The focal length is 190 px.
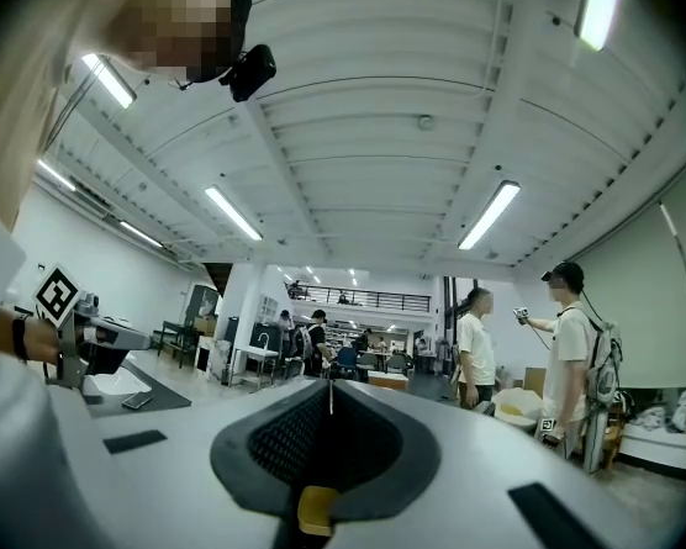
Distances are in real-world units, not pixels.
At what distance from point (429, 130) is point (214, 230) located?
3603 mm

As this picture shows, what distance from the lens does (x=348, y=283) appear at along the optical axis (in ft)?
17.165

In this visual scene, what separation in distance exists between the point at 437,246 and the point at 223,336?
180.23 inches

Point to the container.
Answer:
(317, 510)

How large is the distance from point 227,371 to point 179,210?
3228 millimetres

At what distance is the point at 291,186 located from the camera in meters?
1.987

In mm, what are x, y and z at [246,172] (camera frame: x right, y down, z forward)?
(-1143, -1250, 1947)

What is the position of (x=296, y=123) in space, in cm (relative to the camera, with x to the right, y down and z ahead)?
(-39.4, -134.8, 139.9)

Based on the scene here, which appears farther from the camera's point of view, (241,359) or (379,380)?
(241,359)

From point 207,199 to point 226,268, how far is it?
8.225 ft

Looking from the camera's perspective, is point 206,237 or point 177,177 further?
point 206,237

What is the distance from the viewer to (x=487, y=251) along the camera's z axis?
2.744 m

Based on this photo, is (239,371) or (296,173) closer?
(296,173)

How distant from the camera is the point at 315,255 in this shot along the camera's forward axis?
149.01 inches

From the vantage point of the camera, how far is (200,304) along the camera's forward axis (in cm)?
395.4

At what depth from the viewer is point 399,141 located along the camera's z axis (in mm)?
1463

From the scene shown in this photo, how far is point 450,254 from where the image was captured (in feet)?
10.160

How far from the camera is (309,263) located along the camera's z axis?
3.804 metres
